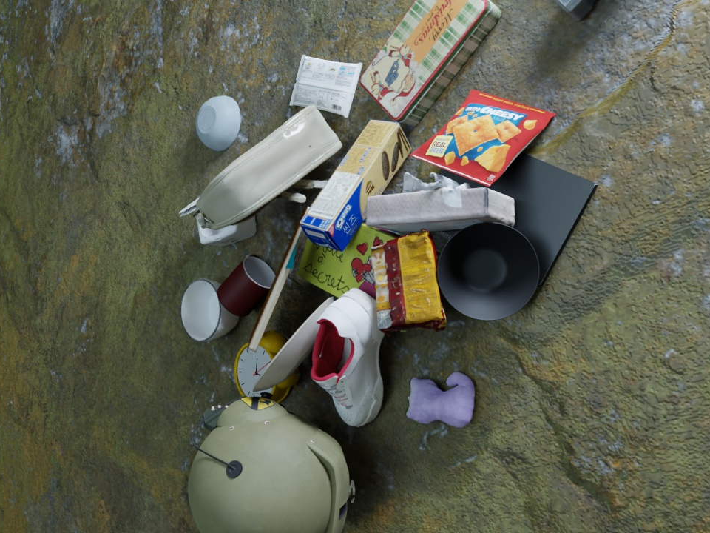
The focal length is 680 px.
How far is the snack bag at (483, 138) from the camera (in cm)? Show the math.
Edge pixels: (412, 155), (555, 114)
Actual span ≈ 19.9 cm
Span in pixels = √((555 − 412)² + (155 − 114)²) = 149 px
Depth = focal length × actual span ÷ span in pixels = 680 × 19.9 ÷ 149 = 90.8 cm
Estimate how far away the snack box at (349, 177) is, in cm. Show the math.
Edge pixels: (398, 123), (316, 243)
Actual span ≈ 21.5 cm
Span in pixels = √((398 − 316)² + (243 − 123)²) = 145 px
Depth = focal length × actual span ÷ span in pixels = 680 × 21.5 ÷ 145 = 100.8 cm
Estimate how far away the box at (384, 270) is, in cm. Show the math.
Edge pixels: (298, 273), (437, 273)
Actual span ≈ 20.9 cm
Span in pixels = 437 − 298 = 139 px
Depth = focal length × actual span ÷ span in pixels = 680 × 20.9 ÷ 139 = 102.2 cm
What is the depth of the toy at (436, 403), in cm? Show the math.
Edge pixels: (408, 400), (474, 400)
Actual span ≈ 9.3 cm
Span in pixels = 474 − 408 = 66 px
Depth = focal length × actual span ÷ span in pixels = 680 × 9.3 ÷ 66 = 95.8 cm
